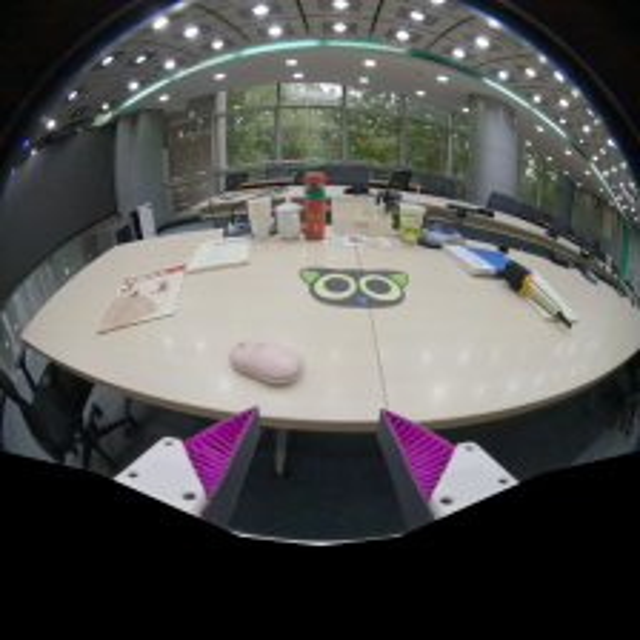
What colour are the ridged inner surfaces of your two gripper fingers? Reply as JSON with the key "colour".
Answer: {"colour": "purple"}
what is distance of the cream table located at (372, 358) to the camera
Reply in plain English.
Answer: I'd say 13.8 inches.
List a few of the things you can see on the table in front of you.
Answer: Computer mouse, cat-face mat, cups, bottle, booklet
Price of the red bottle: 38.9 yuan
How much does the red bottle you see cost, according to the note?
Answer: The red bottle costs 38.9 yuan.
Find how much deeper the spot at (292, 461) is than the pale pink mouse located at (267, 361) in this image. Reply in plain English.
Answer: I'd say 24.0 inches.
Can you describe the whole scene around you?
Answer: I'm facing a pale table in a large meeting room, with my two gripper fingers at the bottom of the view. Various items are spread over the table, including some drink containers near its far side. Behind it are more tables and chairs, large windows with trees outside, and a ceiling dotted with many lights.
